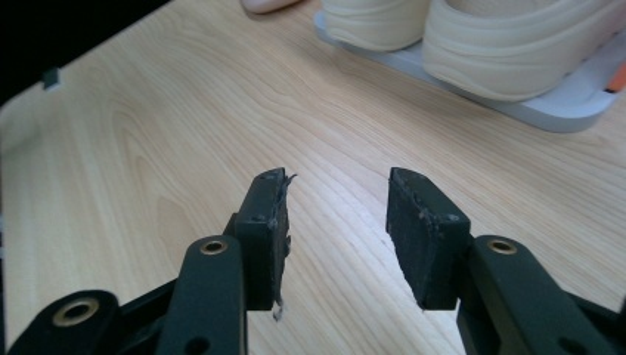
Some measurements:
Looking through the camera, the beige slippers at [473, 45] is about 17 centimetres away.
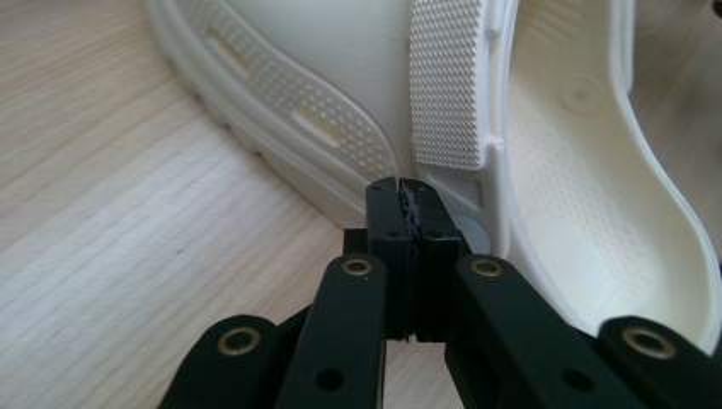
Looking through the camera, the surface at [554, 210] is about 18 centimetres away.
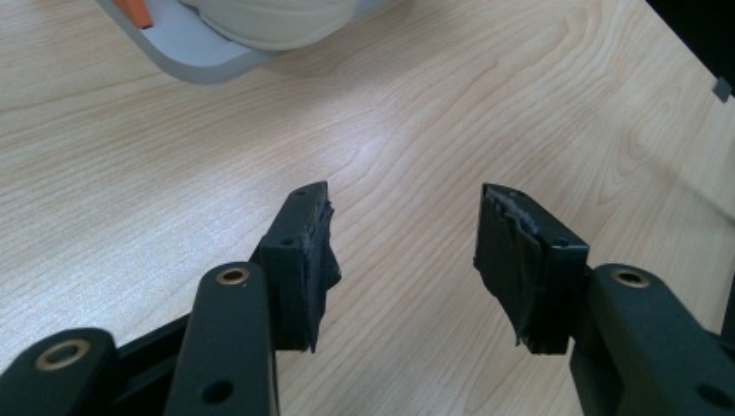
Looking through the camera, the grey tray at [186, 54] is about 17 centimetres away.
